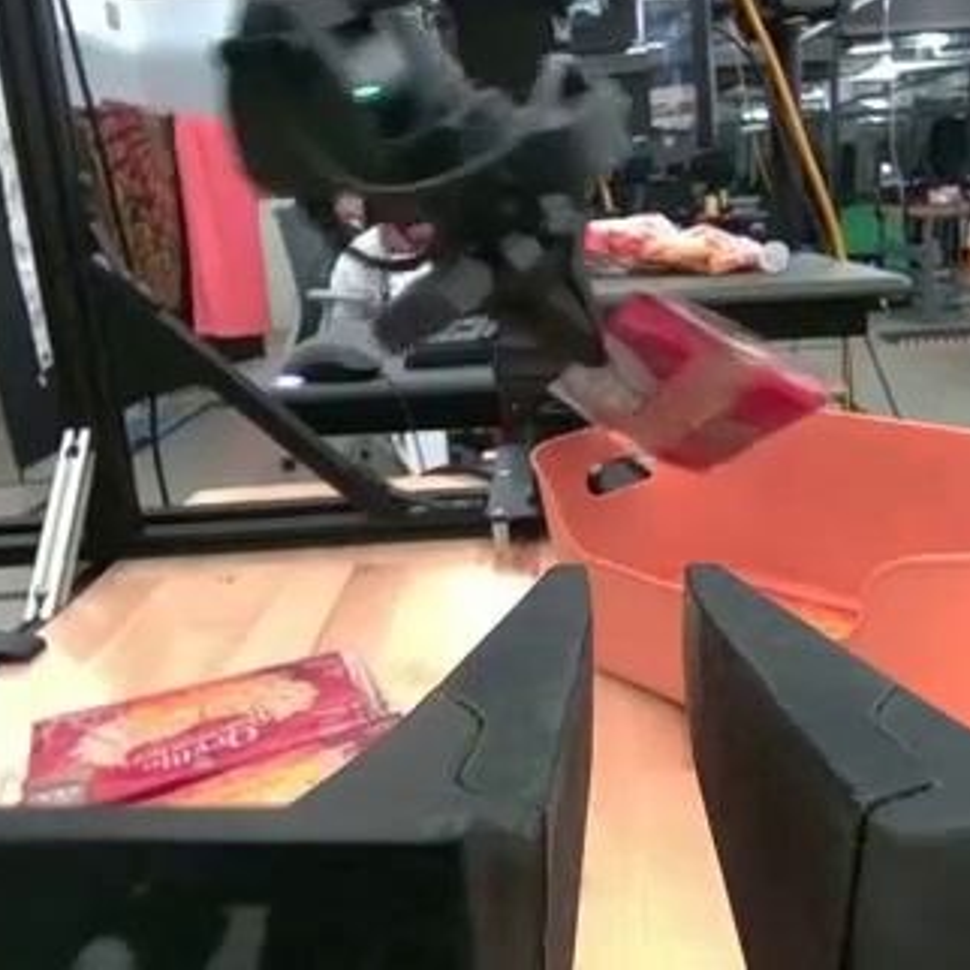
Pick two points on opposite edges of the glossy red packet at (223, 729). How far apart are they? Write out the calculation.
Real size ≈ 16.6 cm
Edge pixels: (28, 775), (374, 694)
Size in the image = sqrt((374 - 28)^2 + (775 - 694)^2) = 355 px
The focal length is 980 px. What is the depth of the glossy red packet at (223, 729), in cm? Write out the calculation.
Depth = focal length * real size / size in the image = 980 * 16.6 / 355 = 45.8 cm
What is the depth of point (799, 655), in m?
0.082
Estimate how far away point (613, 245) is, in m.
1.194
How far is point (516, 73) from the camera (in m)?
0.674
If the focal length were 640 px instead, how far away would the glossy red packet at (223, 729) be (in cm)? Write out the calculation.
Depth = focal length * real size / size in the image = 640 * 16.6 / 355 = 29.9 cm
